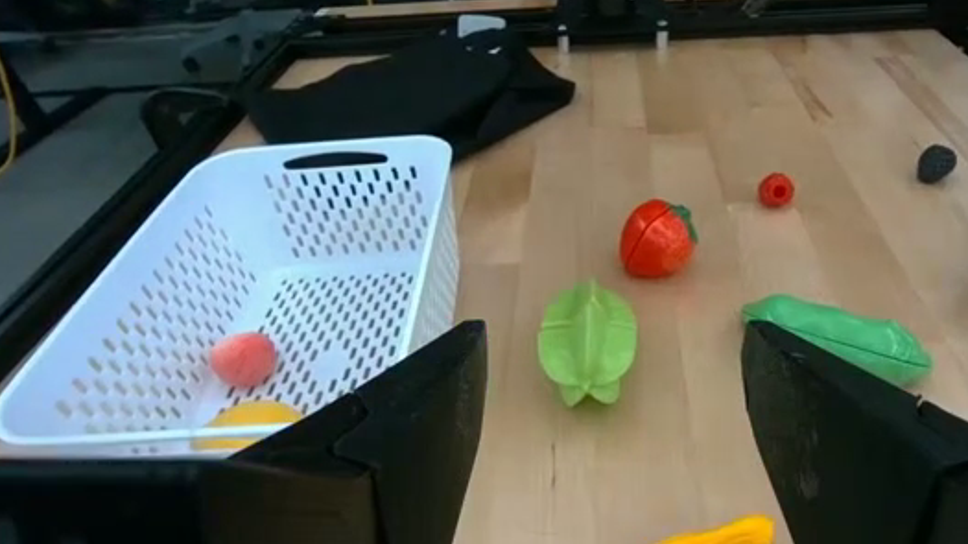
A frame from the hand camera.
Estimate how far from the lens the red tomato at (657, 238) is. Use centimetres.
34.7 cm

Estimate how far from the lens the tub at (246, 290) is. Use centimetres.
36.1 cm

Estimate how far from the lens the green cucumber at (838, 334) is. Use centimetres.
29.2 cm

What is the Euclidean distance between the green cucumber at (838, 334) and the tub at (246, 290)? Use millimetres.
336 mm

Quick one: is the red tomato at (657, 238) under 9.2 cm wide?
yes

